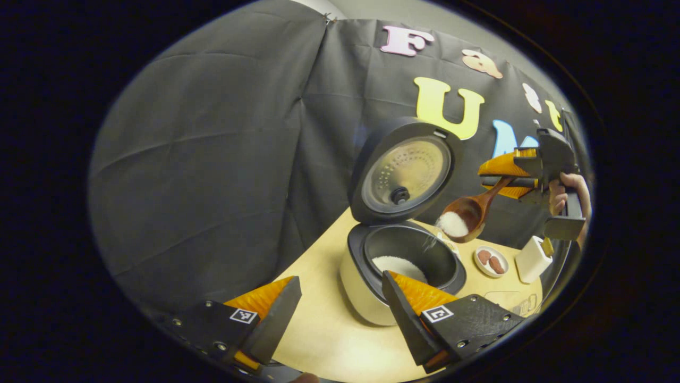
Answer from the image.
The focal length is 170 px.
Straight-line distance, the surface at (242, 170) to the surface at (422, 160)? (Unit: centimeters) About 61.8 cm.
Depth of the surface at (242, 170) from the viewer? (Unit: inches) About 22.9 in.
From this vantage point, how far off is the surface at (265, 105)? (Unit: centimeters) About 55.1 cm.
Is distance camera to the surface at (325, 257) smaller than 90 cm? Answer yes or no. Yes.
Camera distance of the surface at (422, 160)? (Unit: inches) About 12.1 in.
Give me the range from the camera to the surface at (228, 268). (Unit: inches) About 23.9 in.
